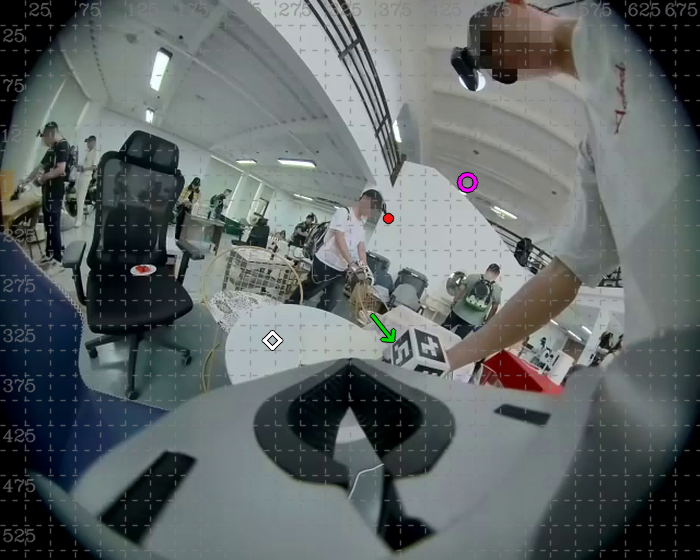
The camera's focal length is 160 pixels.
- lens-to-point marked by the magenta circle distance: 563 cm
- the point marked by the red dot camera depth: 388 cm
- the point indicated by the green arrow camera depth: 97 cm
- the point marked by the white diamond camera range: 40 cm
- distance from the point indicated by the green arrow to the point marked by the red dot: 354 cm
